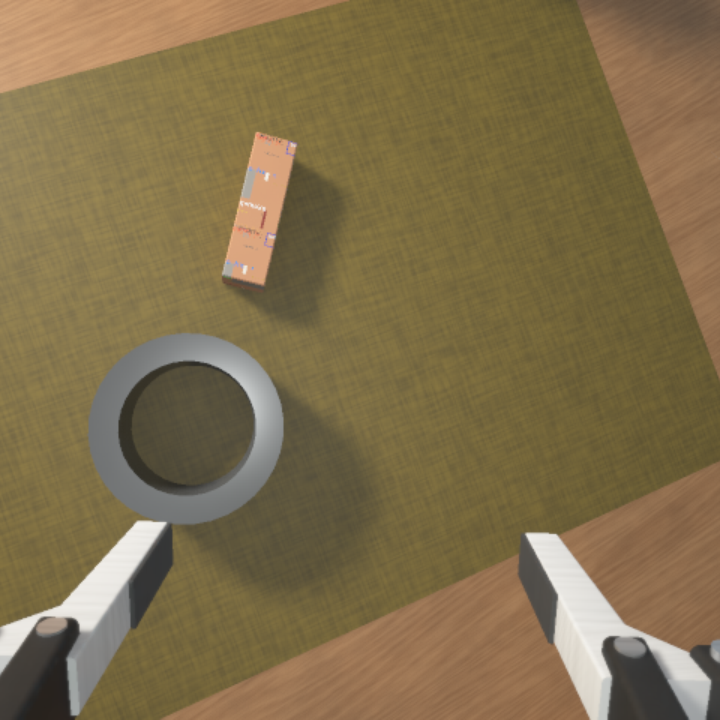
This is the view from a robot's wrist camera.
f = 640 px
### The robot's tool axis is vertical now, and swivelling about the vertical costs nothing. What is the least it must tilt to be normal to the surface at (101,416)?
0 degrees

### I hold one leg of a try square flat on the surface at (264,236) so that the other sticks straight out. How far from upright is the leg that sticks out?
0 degrees

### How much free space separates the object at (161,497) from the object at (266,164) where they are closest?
0.04 m

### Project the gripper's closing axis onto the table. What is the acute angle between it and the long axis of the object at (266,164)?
79 degrees

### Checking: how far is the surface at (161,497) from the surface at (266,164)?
0.21 m

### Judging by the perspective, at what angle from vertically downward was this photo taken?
12 degrees

